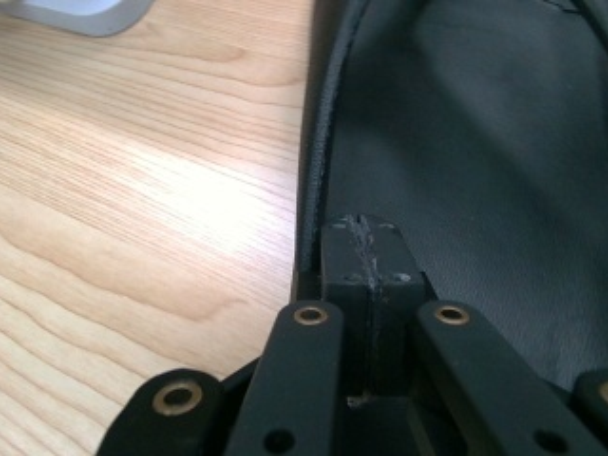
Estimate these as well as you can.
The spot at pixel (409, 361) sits 8 centimetres from the camera.
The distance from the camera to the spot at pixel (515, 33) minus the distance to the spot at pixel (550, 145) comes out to 2 centimetres.
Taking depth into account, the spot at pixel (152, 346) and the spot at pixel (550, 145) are 15 centimetres apart.
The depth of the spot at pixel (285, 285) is 14 centimetres.
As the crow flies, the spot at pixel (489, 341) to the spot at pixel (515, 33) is 14 centimetres.
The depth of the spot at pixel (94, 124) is 18 centimetres.
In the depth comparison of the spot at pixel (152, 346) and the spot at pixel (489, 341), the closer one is the spot at pixel (489, 341).
